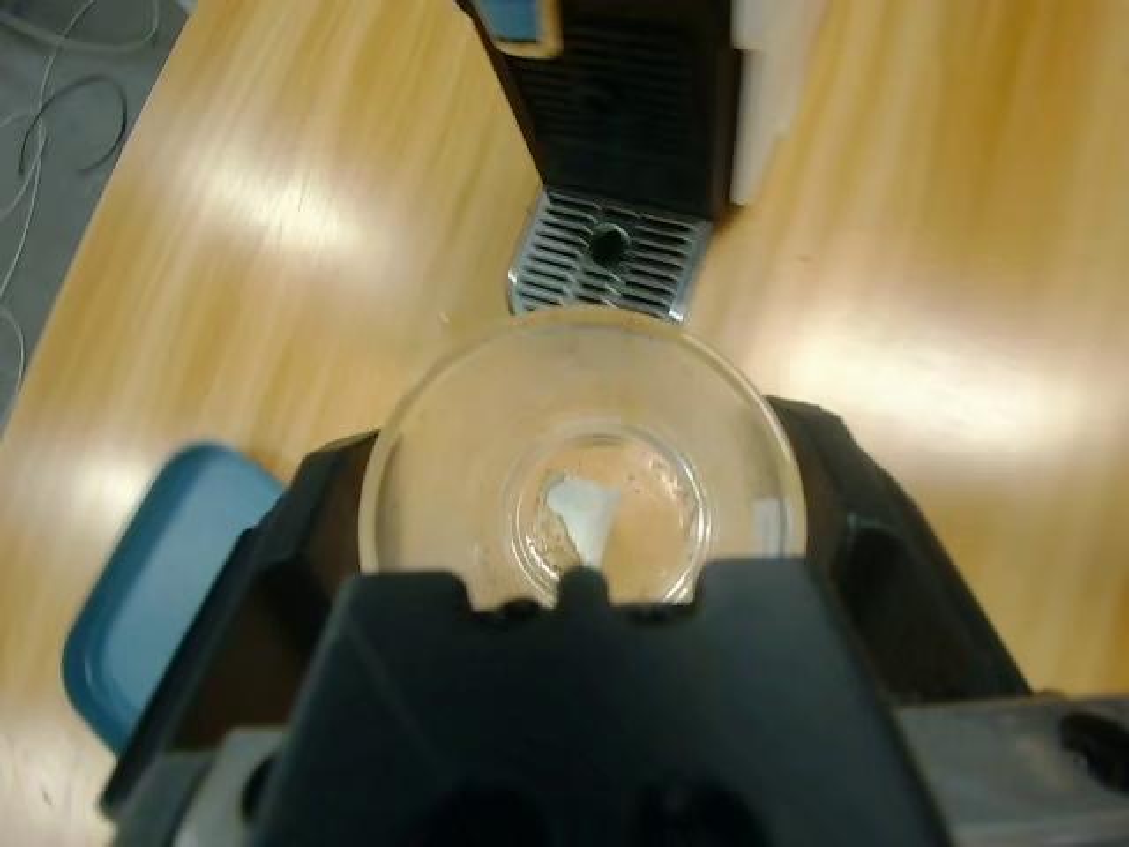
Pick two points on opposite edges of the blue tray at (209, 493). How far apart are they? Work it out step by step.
Physical size: about 16.9 cm
Opposite edges: (77, 711), (237, 454)
Size in the image = sqrt((237 - 77)^2 + (711 - 454)^2) = 303 px
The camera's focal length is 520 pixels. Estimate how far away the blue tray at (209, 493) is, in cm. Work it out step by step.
Distance from the camera = focal length * physical size / size in the image = 520 * 16.9 / 303 = 29.0 cm
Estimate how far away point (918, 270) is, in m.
0.236
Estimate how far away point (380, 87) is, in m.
0.313
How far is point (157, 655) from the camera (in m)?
0.287
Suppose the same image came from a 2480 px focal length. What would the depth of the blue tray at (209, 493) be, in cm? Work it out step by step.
Distance from the camera = focal length * physical size / size in the image = 2480 * 16.9 / 303 = 138.3 cm
